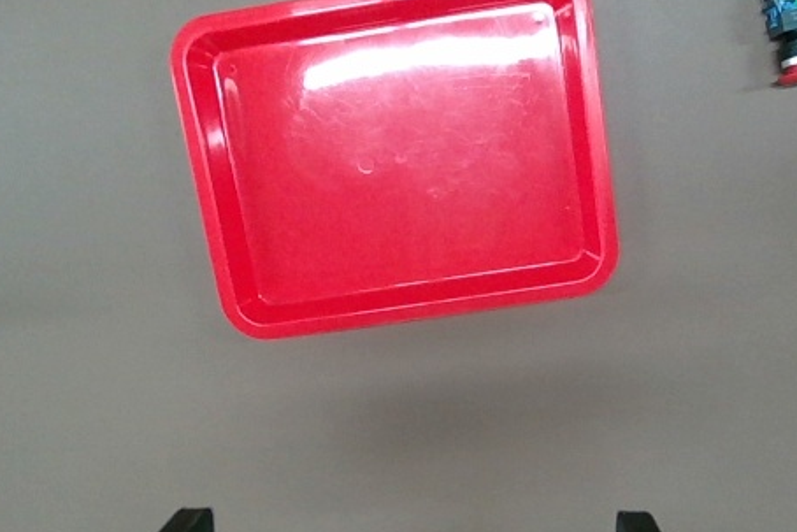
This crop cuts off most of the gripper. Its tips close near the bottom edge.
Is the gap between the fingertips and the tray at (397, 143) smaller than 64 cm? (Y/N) Y
